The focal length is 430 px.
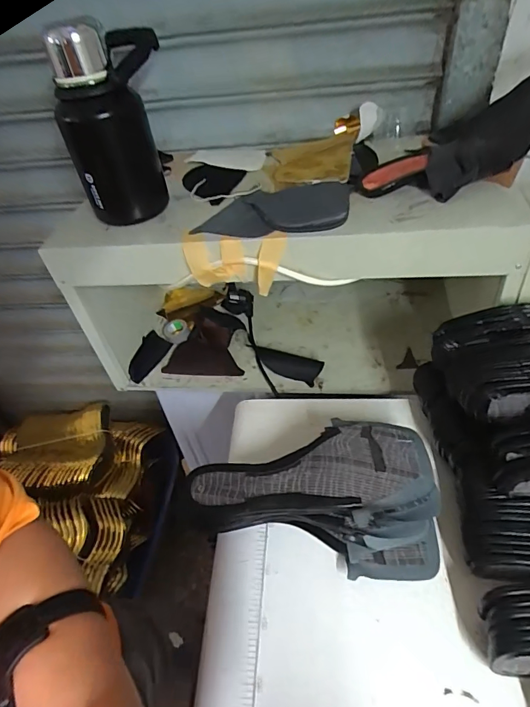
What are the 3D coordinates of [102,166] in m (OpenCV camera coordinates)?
(-0.199, -0.228, 0.529)

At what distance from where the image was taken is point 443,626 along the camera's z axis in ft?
1.36

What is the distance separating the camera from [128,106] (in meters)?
0.50

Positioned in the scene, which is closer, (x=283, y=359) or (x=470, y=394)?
(x=470, y=394)

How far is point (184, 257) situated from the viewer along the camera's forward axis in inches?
20.82

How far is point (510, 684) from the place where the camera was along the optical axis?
0.38 metres

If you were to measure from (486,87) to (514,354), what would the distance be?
0.45m

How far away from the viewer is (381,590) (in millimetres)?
436

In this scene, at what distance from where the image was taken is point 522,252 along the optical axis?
47.1 centimetres

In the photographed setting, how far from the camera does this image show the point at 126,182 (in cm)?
55.5

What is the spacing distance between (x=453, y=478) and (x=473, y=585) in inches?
4.33

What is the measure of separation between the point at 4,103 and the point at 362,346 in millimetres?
698

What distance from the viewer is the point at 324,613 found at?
1.407 feet

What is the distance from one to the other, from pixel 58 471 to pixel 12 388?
0.29m

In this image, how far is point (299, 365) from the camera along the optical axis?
2.294 feet

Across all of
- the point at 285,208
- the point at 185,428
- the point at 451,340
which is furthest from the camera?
the point at 185,428

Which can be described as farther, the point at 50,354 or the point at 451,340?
the point at 50,354

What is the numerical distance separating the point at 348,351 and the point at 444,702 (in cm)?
45.7

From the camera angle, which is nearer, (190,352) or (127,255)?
(127,255)

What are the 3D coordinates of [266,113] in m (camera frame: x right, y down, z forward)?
(0.003, -0.381, 0.690)

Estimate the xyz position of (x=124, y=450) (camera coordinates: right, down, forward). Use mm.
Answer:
(-380, 263, 1173)

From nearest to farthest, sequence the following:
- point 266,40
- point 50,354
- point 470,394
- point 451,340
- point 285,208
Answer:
point 470,394, point 451,340, point 285,208, point 266,40, point 50,354

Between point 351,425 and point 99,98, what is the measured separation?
0.46 meters
